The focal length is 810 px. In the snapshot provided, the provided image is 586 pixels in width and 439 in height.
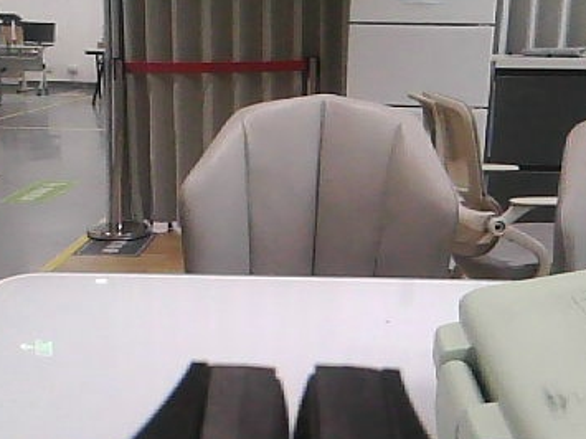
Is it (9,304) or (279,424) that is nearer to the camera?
(279,424)

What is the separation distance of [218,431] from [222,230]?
1.354 meters

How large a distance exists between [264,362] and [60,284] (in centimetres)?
31.2

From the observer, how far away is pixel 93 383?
660 mm

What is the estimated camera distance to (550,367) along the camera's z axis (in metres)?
0.433

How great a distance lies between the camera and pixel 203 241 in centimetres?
142.6

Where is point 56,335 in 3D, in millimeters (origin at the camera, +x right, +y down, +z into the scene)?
(-222, 110, 761)

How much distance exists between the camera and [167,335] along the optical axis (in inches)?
30.21

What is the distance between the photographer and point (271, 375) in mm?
113

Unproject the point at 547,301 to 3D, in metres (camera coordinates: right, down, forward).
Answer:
(0.163, 0.052, 0.518)

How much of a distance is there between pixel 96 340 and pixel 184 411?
2.227ft

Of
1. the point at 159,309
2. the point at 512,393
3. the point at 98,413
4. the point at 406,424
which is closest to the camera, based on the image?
the point at 406,424

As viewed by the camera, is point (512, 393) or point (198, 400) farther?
point (512, 393)

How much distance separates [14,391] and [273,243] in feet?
2.923

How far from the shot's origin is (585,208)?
131.3 centimetres

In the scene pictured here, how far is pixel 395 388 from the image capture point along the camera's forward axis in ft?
0.357

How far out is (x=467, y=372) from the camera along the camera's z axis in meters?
0.494

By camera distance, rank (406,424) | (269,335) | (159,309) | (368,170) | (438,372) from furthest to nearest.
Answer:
1. (368,170)
2. (159,309)
3. (269,335)
4. (438,372)
5. (406,424)

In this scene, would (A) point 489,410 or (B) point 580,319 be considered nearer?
(A) point 489,410

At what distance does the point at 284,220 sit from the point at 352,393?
1.404 meters

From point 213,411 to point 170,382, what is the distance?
22.97 inches

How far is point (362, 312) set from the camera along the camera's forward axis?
2.743 ft

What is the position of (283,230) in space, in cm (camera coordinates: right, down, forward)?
(-1.9, 2.0, 151.1)
